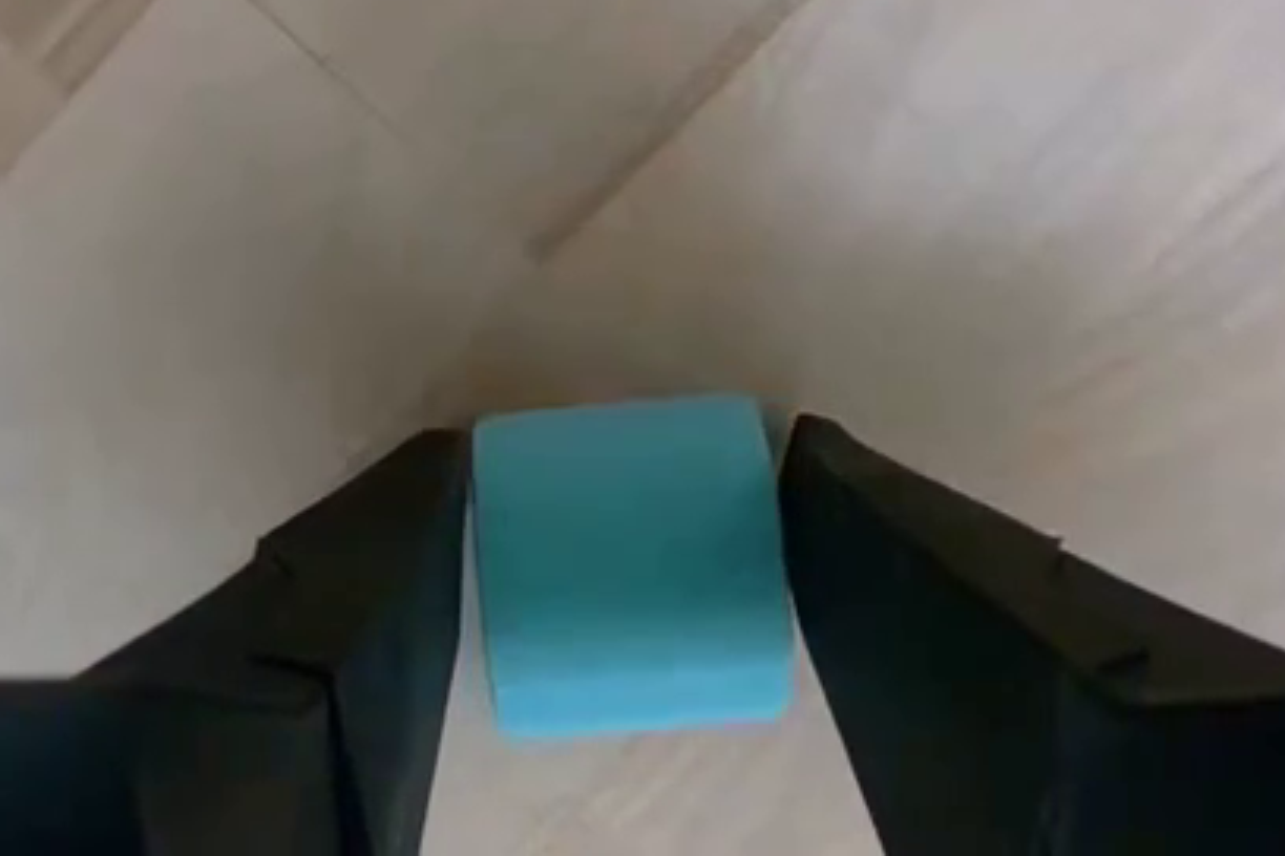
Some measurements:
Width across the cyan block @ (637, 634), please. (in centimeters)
I'd put it at 2.8 centimeters.

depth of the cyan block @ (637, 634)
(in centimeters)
It's about 9.6 centimeters away.

